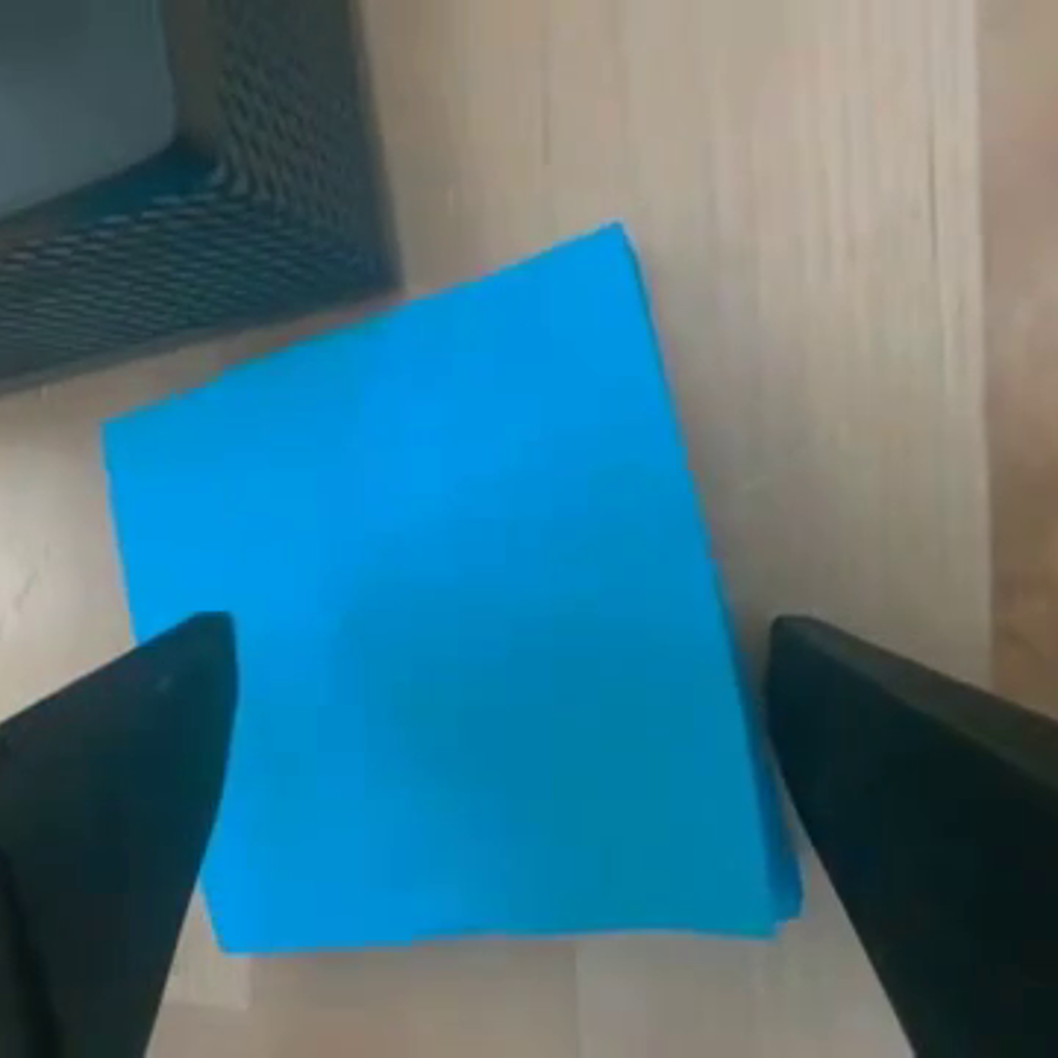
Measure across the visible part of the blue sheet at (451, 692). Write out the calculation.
Real size ≈ 7.1 cm
Edges: (354, 328), (515, 933)
Apparent size = √((515 - 354)² + (933 - 328)²) = 626 px
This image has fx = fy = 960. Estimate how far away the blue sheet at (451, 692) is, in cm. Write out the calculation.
Depth = focal length · real size / apparent size = 960 · 7.1 / 626 = 10.9 cm
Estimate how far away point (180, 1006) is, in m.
0.134
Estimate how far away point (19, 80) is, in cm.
13.2
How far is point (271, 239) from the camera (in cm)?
9.4
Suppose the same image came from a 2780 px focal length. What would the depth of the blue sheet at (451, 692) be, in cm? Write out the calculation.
Depth = focal length · real size / apparent size = 2780 · 7.1 / 626 = 31.5 cm
